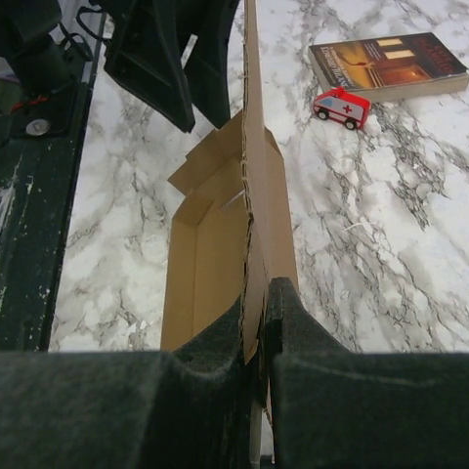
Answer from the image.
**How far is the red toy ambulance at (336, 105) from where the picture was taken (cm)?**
Roughly 47.7 cm.

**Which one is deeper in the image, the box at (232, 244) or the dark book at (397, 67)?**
The dark book.

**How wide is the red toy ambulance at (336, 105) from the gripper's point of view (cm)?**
Roughly 3.8 cm.

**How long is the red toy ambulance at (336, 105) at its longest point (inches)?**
Roughly 2.7 in.

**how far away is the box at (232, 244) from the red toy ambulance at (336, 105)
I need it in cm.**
Roughly 24.0 cm.

